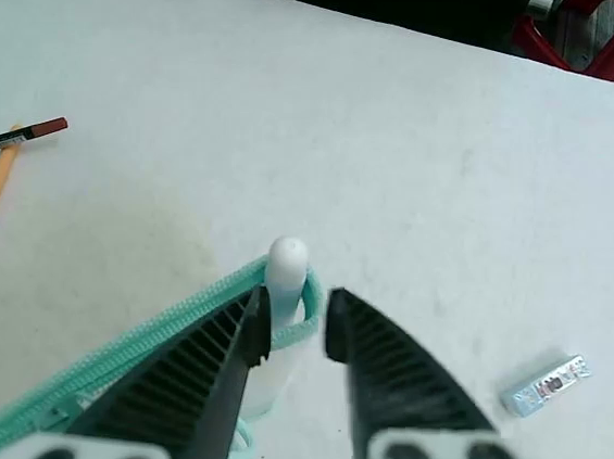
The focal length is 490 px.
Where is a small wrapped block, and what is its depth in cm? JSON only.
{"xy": [550, 384], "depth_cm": 34.0}
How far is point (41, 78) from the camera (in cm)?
41.8
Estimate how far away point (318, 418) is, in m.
0.332
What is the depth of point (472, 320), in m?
0.360
